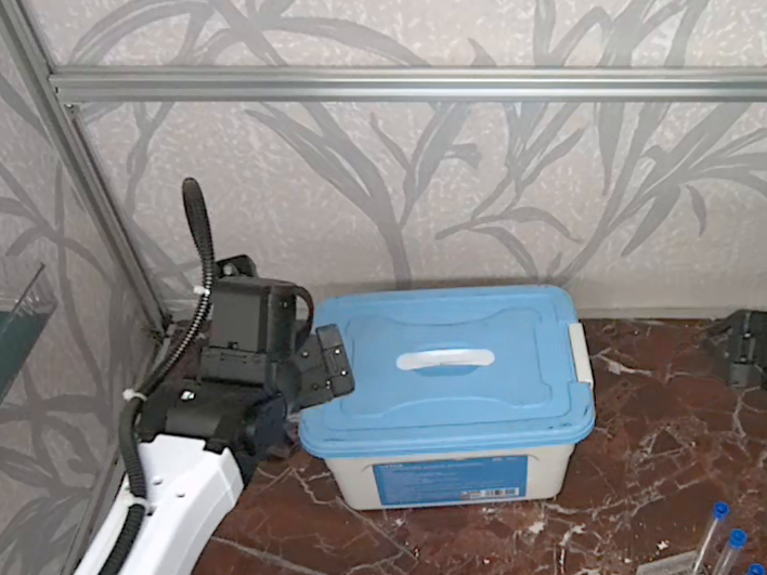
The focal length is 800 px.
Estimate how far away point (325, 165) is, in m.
1.075
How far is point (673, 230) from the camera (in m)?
1.173
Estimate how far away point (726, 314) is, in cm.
126.1
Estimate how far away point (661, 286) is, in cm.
124.1
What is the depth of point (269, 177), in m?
1.092
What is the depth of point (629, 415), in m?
1.121
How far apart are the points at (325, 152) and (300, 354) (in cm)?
43.8
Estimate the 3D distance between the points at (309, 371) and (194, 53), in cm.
48.1
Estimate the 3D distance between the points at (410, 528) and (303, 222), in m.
0.472
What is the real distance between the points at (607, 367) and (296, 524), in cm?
49.3
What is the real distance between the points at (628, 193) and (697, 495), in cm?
42.7
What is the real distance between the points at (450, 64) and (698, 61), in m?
0.302
